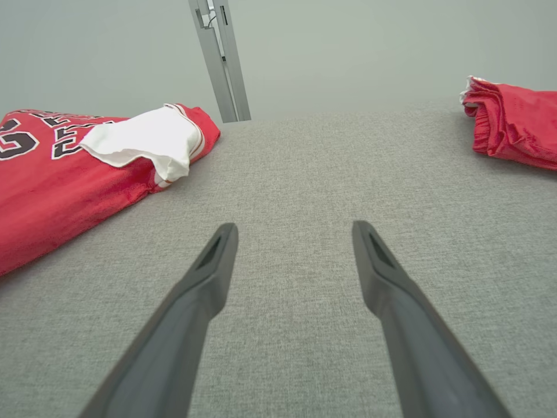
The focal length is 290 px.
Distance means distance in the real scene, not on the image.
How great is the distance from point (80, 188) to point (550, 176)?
0.403 meters

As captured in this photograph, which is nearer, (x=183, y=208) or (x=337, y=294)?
(x=337, y=294)

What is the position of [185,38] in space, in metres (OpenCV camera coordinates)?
(-0.205, -0.380, 0.629)

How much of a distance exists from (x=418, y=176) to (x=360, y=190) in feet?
0.185

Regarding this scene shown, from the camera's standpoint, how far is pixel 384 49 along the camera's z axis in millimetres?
627

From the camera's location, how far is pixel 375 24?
598 millimetres

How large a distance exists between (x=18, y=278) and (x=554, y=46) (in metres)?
1.008

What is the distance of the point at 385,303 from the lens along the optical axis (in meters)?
0.077

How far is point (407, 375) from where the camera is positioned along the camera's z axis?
0.062 metres

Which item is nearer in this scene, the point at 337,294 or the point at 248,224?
the point at 337,294

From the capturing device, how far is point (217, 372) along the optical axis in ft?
0.514

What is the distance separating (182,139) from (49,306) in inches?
6.84

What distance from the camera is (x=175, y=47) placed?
643 millimetres

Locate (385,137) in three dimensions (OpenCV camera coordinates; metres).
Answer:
(0.121, -0.081, 0.320)

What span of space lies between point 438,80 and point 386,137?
48.9 cm

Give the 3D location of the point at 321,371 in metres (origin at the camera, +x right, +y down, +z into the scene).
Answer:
(0.023, 0.086, 0.150)

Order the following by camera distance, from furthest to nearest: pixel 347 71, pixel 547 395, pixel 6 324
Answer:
pixel 347 71 → pixel 6 324 → pixel 547 395

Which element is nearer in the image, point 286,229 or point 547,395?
point 547,395

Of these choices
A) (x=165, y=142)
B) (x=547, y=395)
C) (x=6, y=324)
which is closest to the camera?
(x=547, y=395)

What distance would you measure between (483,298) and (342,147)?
0.649 ft

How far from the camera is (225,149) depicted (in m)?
0.345

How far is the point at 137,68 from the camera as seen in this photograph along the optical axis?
67.4 centimetres

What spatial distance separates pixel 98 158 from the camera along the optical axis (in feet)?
0.867
